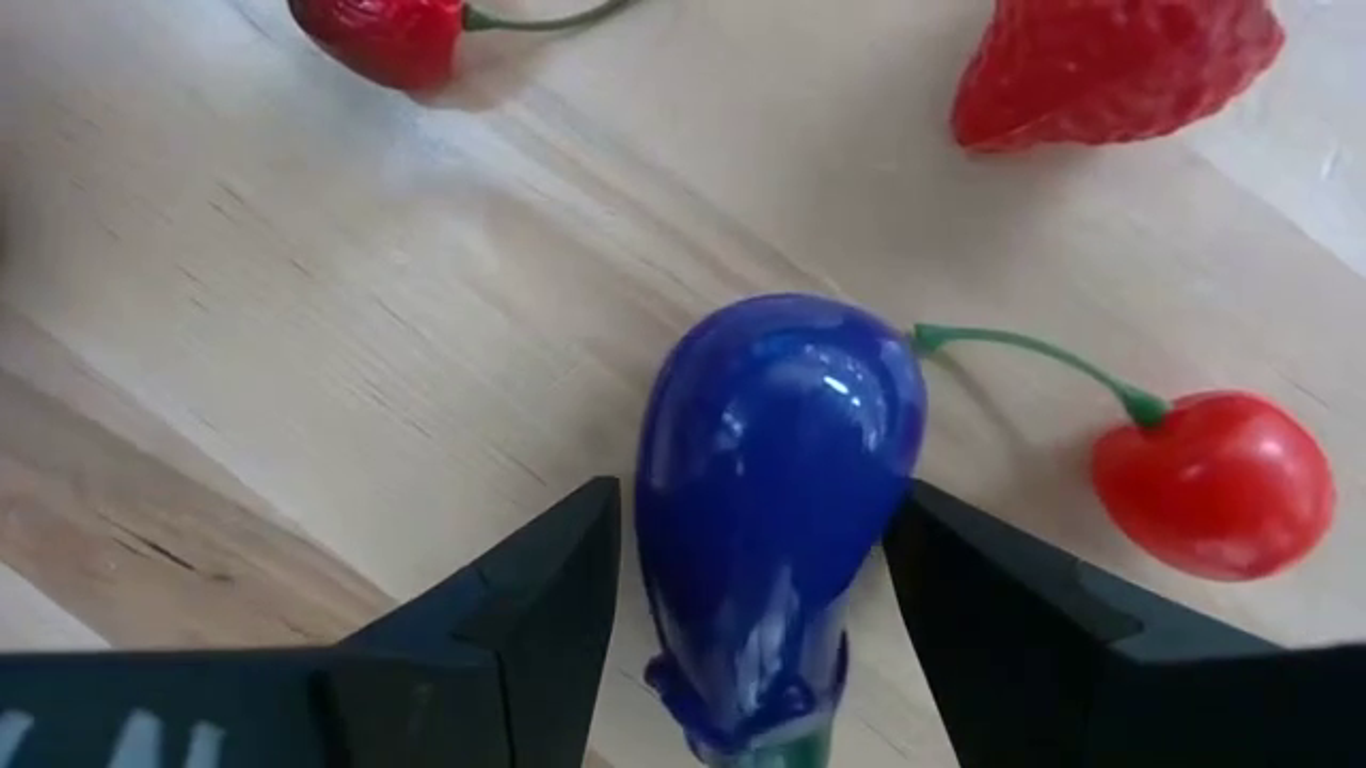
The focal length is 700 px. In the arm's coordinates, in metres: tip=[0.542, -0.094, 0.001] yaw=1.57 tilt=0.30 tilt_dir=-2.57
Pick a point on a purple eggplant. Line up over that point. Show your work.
Purple eggplant: pixel (777, 502)
Where the gripper would land: (760, 505)
Gap right in the picture ≈ 0.003 m
Gap up in the picture ≈ 0.006 m
Picture right, in the arm's axes = (cos(yaw), sin(yaw)) = (cos(1.57), sin(1.57)) = (0.001, 1.000)
Picture up, in the arm's axes = (-sin(yaw), cos(yaw)) = (-1.000, 0.001)
Move = gap right × picture right + gap up × picture up = 0.003 × (0.001, 1.000) + 0.006 × (-1.000, 0.001) = (-0.006, 0.003) m
Target = tip + move = (0.542, -0.094) + (-0.006, 0.003) = (0.536, -0.091) m
Length of the move = √((-0.006)² + 0.003²) = 0.007 m
Lined up to begin with (within 0.02 m)? 0.007 < 0.02, so yes
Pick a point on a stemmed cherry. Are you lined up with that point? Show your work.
Stemmed cherry: pixel (1206, 481)
Where the gripper would land: (760, 505)
Gap right in the picture ≈ 0.056 m
Gap up in the picture ≈ 0.010 m
Picture right, in the arm's axes = (cos(yaw), sin(yaw)) = (cos(1.57), sin(1.57)) = (0.001, 1.000)
Picture up, in the arm's axes = (-sin(yaw), cos(yaw)) = (-1.000, 0.001)
Move = gap right × picture right + gap up × picture up = 0.056 × (0.001, 1.000) + 0.010 × (-1.000, 0.001) = (-0.010, 0.056) m
Target = tip + move = (0.542, -0.094) + (-0.010, 0.056) = (0.532, -0.038) m
Length of the move = √((-0.010)² + 0.056²) = 0.057 m
Lined up (within 0.02 m)? 0.057 ≥ 0.02, so no
